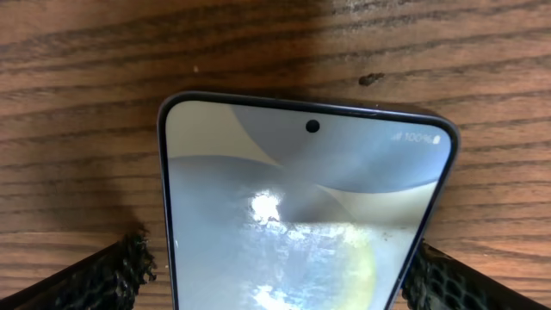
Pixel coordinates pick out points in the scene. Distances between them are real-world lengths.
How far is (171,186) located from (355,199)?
2.07 inches

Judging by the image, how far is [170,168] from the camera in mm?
77

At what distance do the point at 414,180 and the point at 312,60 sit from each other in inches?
1.71

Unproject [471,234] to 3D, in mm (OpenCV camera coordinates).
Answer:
(66, 27, 94)

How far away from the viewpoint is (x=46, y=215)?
89mm

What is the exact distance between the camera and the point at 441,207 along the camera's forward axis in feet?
0.290

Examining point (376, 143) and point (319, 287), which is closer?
point (376, 143)

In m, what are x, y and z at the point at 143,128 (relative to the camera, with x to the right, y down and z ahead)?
(-0.036, -0.007, 0.077)

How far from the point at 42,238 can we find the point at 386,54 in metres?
0.121

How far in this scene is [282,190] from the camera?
0.260 ft

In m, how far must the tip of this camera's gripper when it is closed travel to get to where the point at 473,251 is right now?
0.070

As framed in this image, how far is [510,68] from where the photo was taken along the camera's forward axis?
0.070 meters

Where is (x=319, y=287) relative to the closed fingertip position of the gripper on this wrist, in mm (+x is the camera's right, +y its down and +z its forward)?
(16, 12, 0)

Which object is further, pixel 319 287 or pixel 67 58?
pixel 319 287

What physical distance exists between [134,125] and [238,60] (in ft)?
0.111

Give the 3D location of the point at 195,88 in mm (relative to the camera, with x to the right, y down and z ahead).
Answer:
(-21, -17, 72)

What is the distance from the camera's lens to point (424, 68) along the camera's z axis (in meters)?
0.070

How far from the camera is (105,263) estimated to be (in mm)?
77

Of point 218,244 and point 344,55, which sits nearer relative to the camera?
point 344,55

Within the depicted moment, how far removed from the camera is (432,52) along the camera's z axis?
6.8 cm

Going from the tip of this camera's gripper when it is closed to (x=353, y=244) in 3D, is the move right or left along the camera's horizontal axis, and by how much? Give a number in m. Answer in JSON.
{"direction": "right", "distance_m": 0.025}

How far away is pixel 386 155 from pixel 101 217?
3.54 inches

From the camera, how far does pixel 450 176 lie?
0.083 metres

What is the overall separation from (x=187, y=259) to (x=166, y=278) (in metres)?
0.019
